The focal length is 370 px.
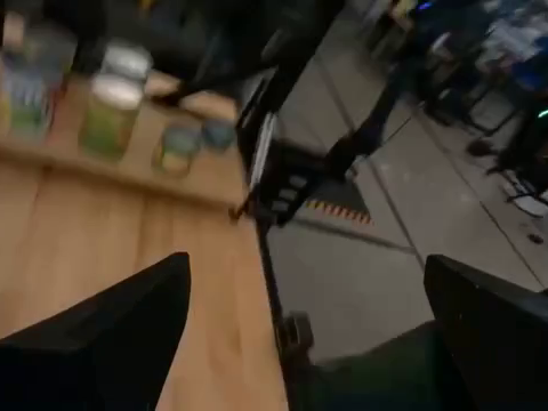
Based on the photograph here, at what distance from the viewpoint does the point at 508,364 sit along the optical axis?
7.3cm

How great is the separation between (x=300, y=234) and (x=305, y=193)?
1.428 m

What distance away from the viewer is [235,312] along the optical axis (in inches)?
21.11

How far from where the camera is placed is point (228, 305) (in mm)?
537

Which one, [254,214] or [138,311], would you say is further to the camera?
[254,214]

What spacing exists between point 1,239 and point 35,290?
79mm

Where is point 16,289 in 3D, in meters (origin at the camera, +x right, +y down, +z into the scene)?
(-0.285, 0.093, 0.410)

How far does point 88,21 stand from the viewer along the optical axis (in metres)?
0.553

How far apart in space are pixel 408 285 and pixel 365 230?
495 millimetres

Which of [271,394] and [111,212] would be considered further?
[111,212]

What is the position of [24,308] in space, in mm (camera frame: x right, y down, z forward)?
(-270, 112, 401)

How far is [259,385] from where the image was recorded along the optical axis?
0.480m

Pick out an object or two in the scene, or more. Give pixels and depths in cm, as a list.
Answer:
- shelf (144, 169): 57.0 cm

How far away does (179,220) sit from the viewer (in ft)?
1.950

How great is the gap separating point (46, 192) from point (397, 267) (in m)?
2.477

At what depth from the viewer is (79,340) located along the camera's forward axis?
5.8 centimetres

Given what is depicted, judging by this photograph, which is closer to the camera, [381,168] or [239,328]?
[239,328]

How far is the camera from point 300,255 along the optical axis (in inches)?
87.15
